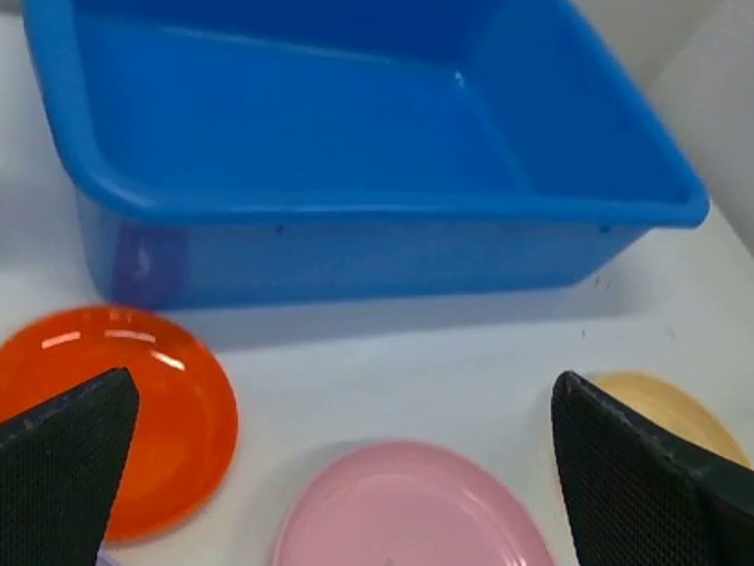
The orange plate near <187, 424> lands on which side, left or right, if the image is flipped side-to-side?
Right.

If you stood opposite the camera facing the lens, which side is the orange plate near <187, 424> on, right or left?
Right.

